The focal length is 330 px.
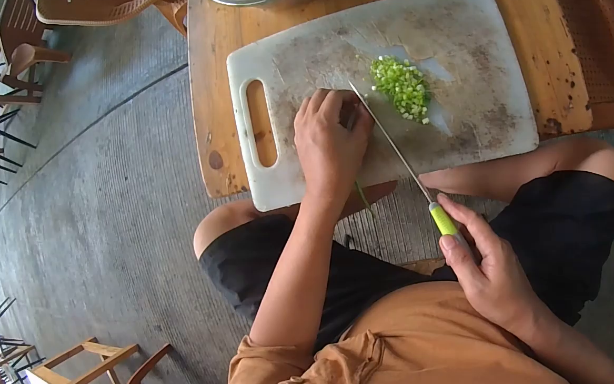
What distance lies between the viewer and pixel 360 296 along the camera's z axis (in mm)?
527

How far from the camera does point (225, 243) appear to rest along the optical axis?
1.681ft

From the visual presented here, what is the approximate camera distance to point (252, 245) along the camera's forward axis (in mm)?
511

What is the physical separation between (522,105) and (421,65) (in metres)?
0.140

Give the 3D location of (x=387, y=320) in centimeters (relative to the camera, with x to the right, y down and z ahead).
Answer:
(9.0, 14.8, 34.7)

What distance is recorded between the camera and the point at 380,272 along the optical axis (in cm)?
55.7

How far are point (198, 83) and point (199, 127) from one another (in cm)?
7.5

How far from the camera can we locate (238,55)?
0.451 metres

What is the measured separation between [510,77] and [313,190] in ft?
0.951

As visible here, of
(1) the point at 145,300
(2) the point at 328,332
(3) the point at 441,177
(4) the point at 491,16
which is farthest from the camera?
(1) the point at 145,300

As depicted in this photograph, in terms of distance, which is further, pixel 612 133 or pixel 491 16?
pixel 612 133

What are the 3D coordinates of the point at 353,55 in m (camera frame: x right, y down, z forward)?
(0.056, -0.182, 0.401)

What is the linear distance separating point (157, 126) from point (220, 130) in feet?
3.071

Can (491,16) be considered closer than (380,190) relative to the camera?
Yes

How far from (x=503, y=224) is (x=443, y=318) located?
208mm

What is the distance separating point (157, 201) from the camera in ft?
4.180

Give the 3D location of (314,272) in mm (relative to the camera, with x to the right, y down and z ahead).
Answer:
(8, 96, 377)

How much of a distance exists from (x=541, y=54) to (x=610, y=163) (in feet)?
0.619

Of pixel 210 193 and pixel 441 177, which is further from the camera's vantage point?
pixel 441 177

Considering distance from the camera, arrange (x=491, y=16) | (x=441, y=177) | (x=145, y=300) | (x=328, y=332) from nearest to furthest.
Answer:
(x=491, y=16), (x=328, y=332), (x=441, y=177), (x=145, y=300)

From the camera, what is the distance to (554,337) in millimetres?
237

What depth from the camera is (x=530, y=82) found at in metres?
0.334

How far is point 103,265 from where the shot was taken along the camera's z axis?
4.774 ft
